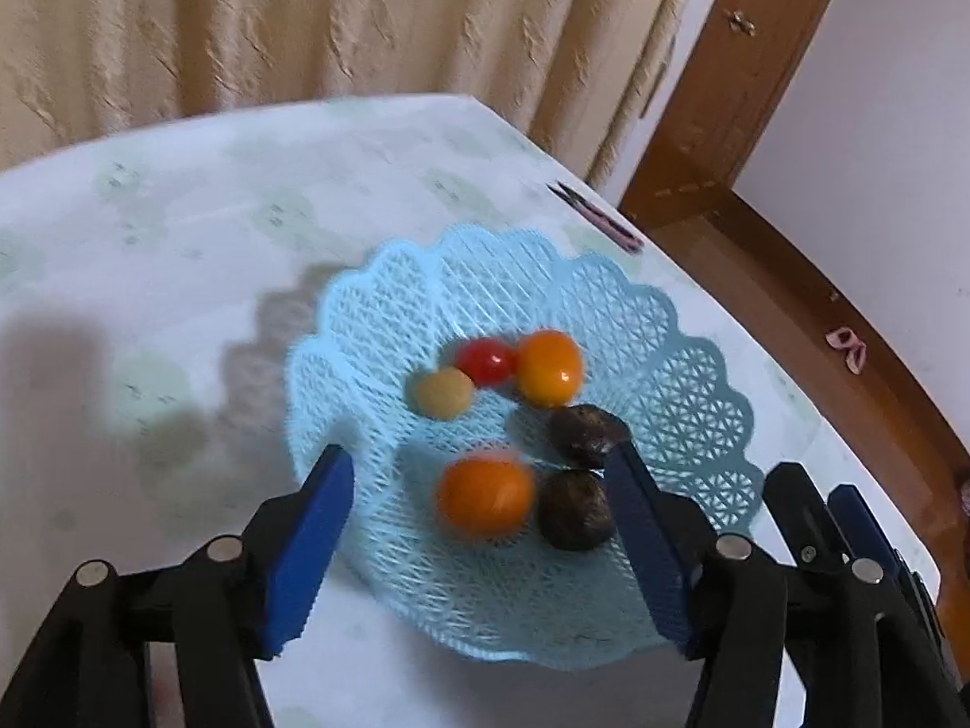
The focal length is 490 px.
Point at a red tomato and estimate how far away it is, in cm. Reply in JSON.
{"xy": [485, 362], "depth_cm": 24.2}
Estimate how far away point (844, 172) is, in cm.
171.1
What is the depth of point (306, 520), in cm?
8.2
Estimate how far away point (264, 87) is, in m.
0.589
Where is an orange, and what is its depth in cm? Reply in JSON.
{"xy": [485, 494], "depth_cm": 17.1}
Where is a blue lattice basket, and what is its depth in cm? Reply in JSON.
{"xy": [516, 598], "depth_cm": 17.2}
